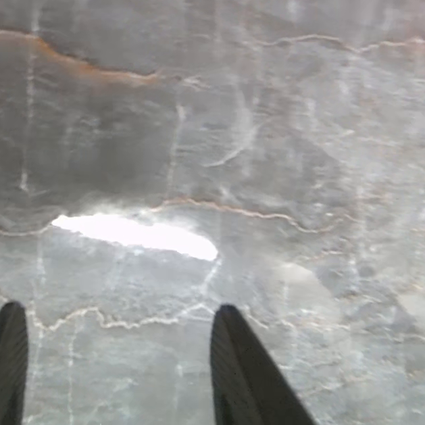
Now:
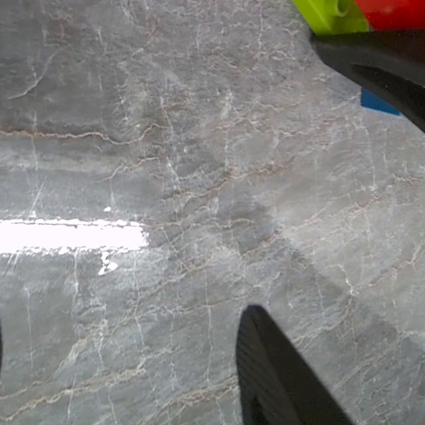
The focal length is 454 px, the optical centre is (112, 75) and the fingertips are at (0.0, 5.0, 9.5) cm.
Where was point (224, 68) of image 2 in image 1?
out of view
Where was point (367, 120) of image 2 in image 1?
out of view
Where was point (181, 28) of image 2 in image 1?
[399, 113]
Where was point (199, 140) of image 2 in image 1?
[390, 241]
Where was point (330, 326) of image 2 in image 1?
out of view
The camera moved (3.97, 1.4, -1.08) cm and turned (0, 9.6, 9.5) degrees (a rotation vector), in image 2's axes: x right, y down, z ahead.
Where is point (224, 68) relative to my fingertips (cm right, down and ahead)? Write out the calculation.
Match in image 1: out of view, so can't triangulate
Estimated depth: about 17.4 cm
Right of the camera = (x - centre x) * depth / focal length = (224 - 112) * 17.4 / 454 = 4.3 cm
Down from the camera = (y - centre y) * depth / focal length = (68 - 75) * 17.4 / 454 = -0.3 cm
From the fingertips = (right, down, depth) - fingertips = (4.3, -0.3, 17.4) - (0.0, 5.0, 9.5) = (4.3, -5.3, 7.9) cm
Would closing now pinch that exact spot? no
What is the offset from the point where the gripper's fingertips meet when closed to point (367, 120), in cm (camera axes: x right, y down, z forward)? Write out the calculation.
Match in image 1: out of view, so can't triangulate
Estimated depth: about 21.9 cm
Right of the camera: about 12.3 cm
Down from the camera: about 2.0 cm
From the fingertips = (right, down, depth) - fingertips = (12.3, 2.0, 21.9) - (0.0, 5.0, 9.5) = (12.3, -3.0, 12.4) cm
Would closing now pinch that exact spot? no
